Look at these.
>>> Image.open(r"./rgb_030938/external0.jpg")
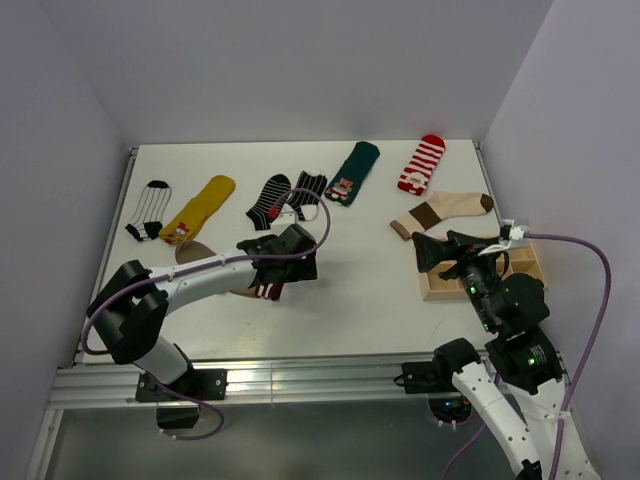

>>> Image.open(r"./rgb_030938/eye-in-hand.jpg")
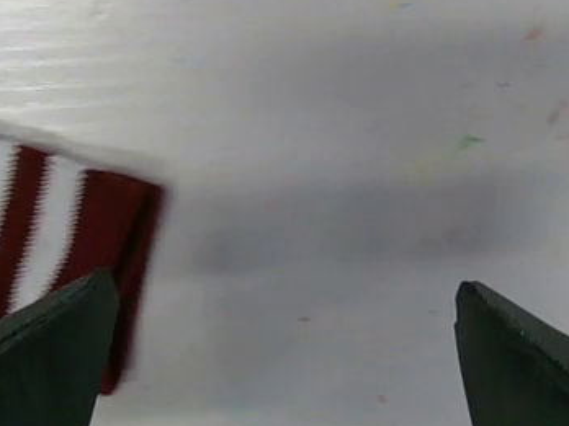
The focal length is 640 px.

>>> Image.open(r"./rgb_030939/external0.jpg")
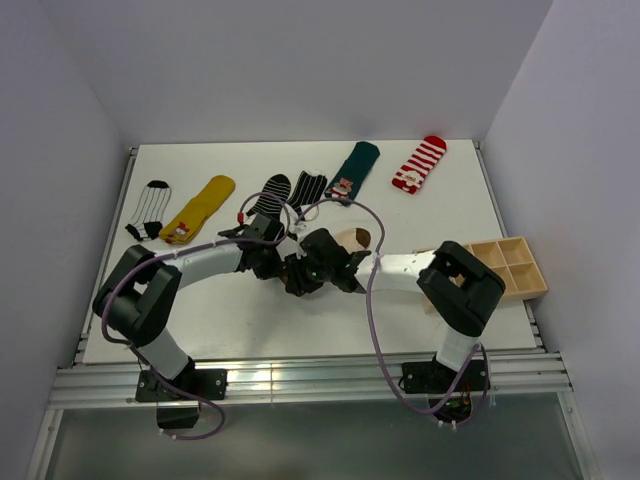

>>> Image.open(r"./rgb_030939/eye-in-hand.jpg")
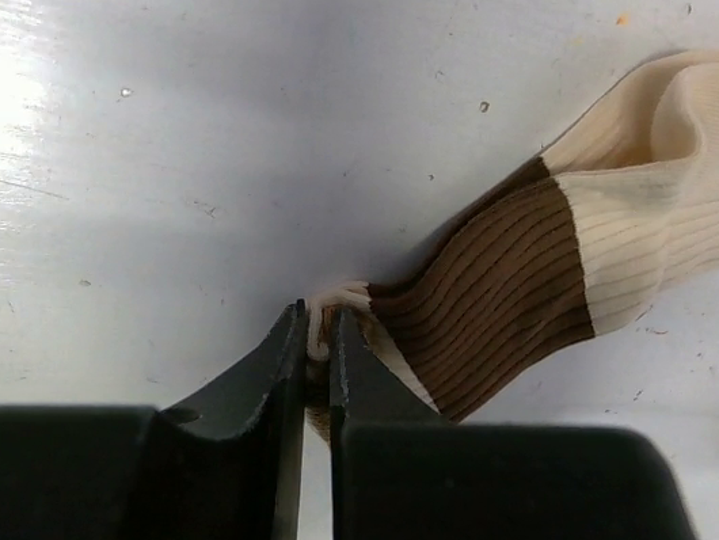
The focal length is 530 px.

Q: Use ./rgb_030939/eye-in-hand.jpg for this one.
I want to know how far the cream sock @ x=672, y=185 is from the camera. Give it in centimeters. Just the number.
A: 15.9
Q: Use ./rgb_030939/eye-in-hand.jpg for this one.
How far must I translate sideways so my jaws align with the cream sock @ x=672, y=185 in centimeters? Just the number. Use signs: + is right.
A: 10.5
